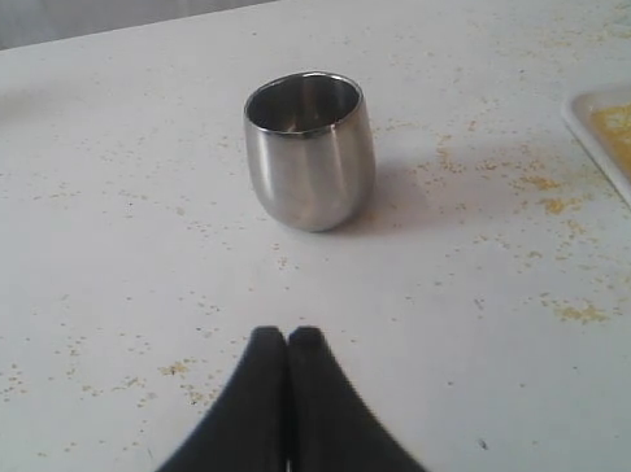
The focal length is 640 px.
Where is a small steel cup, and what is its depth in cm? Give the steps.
Location: (307, 118)
Opposite edges: (299, 74), (321, 230)
Size in the image = sqrt((321 - 299)^2 + (230 - 74)^2) = 158 px
Physical size ≈ 9.4 cm
Depth = focal length * physical size / size in the image = 640 * 9.4 / 158 = 38.1 cm
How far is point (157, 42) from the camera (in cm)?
64.1
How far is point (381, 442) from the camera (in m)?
0.079
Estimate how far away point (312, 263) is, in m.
0.355
